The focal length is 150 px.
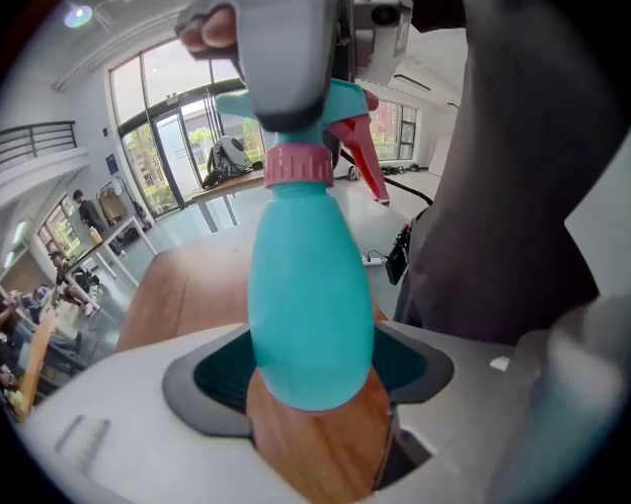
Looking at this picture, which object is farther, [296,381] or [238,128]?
[238,128]

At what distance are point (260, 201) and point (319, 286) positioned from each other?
309.5cm

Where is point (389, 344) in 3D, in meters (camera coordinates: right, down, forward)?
(0.045, 0.057, 0.081)

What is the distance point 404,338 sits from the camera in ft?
0.241

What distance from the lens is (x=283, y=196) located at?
0.080 m

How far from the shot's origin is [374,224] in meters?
1.859

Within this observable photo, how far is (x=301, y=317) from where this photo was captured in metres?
0.075

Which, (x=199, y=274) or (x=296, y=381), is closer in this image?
(x=296, y=381)

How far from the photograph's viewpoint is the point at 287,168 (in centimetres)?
7.5

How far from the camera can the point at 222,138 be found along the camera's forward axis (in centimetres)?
108.1

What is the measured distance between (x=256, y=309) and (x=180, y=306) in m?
0.322

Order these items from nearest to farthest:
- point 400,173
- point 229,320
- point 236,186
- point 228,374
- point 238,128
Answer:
point 228,374 < point 229,320 < point 236,186 < point 238,128 < point 400,173

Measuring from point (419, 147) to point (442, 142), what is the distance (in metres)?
0.781

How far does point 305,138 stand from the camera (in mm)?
73

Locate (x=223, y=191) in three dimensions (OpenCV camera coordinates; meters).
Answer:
(-0.688, -0.448, 0.996)

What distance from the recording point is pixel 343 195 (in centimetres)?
274.2
